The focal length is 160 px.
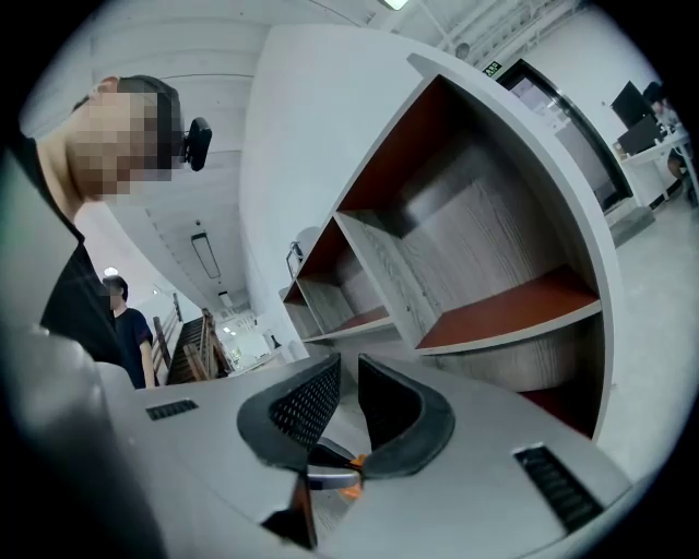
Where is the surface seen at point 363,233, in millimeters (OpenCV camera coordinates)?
(22, -78, 291)

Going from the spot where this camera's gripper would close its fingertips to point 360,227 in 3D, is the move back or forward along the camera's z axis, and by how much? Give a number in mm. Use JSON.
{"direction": "forward", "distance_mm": 188}

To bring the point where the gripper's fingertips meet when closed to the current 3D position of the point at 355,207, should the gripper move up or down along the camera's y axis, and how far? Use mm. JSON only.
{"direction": "up", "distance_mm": 184}

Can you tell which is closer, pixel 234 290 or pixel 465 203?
pixel 465 203

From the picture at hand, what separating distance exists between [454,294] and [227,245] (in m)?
3.16

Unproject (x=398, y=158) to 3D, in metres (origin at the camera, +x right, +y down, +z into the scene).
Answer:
(0.072, -0.181, 0.219)

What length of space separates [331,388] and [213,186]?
230.1 centimetres

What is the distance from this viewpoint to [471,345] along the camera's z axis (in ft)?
0.55

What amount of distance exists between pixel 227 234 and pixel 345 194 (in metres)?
2.78

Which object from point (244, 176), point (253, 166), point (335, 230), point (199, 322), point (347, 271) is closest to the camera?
point (335, 230)

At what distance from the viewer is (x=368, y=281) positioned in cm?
46.3

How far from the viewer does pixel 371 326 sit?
30.1cm

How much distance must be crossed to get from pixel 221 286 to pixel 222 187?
2779 mm

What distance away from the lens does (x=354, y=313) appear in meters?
0.56

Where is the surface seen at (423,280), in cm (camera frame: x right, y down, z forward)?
(15.0, 0.8, 32.6)

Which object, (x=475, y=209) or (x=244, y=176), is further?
(x=244, y=176)

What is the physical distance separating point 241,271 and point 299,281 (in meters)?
3.62

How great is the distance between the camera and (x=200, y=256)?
176.6 cm

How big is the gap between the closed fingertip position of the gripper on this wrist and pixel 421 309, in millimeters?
225

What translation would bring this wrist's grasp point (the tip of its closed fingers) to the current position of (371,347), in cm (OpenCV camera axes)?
(8.0, 19.8, 44.2)

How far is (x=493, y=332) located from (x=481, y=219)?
0.578 feet

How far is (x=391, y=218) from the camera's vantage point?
34.9 cm

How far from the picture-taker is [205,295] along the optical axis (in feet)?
10.69

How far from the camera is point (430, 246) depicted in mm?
303

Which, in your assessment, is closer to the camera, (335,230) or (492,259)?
(492,259)

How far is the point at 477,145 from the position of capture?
0.588 ft

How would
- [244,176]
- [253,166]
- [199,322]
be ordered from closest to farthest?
[253,166] → [244,176] → [199,322]
